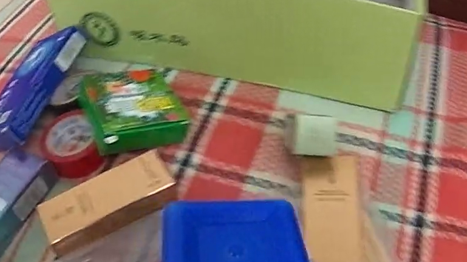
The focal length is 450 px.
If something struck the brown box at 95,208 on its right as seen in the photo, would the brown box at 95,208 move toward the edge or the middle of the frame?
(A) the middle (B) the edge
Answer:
(B)
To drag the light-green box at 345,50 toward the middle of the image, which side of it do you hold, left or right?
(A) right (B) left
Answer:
(B)
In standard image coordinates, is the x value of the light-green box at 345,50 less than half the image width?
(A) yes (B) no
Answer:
(B)
